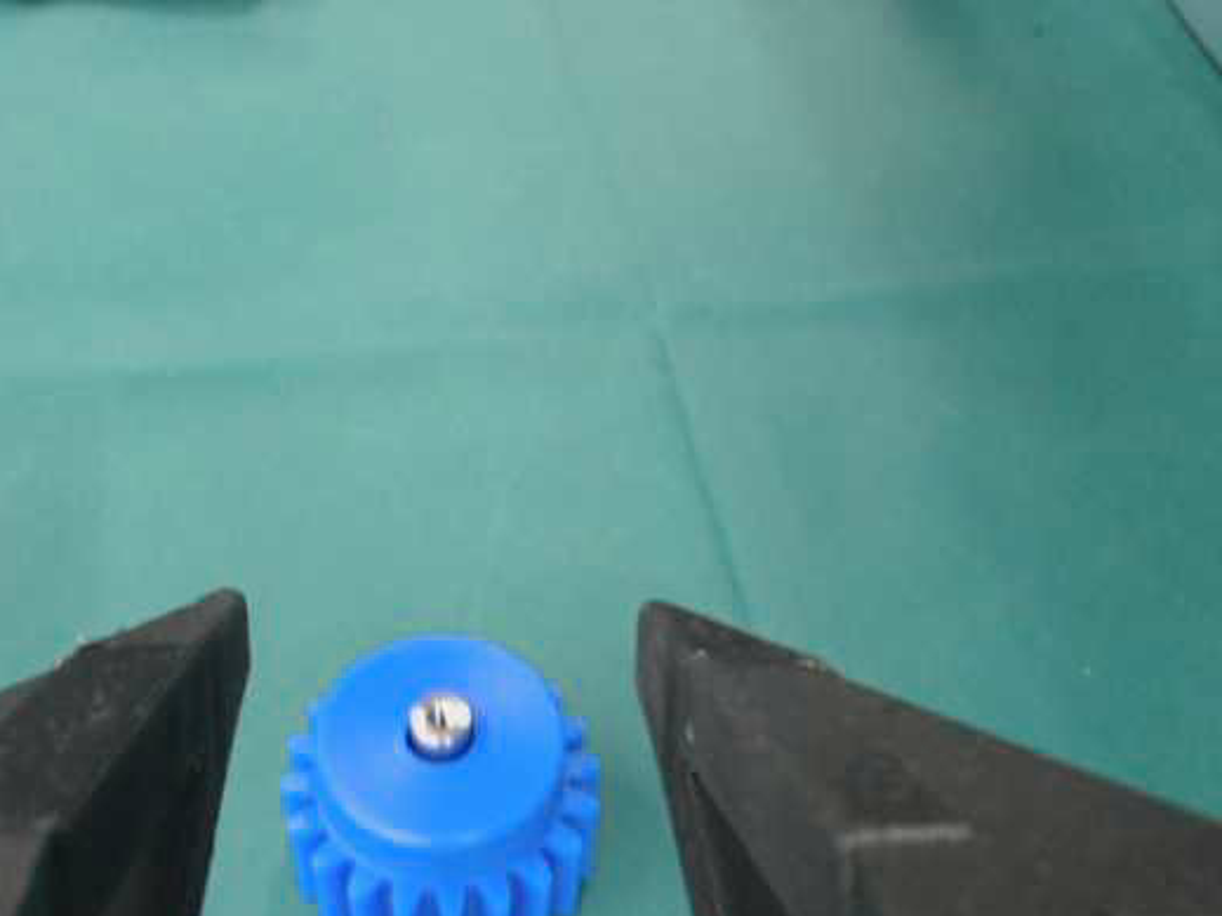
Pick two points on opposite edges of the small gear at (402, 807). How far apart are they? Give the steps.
Real span: about 6.3 cm
Endpoints: (286, 807), (599, 807)
Apparent span = 599 - 286 = 313 px
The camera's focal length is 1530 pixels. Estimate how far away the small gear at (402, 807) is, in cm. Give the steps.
Depth = focal length * real span / apparent span = 1530 * 6.3 / 313 = 30.8 cm
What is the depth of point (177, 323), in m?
0.437
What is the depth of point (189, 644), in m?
0.132
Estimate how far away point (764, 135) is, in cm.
49.0
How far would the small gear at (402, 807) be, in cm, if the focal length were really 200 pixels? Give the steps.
Depth = focal length * real span / apparent span = 200 * 6.3 / 313 = 4.0 cm
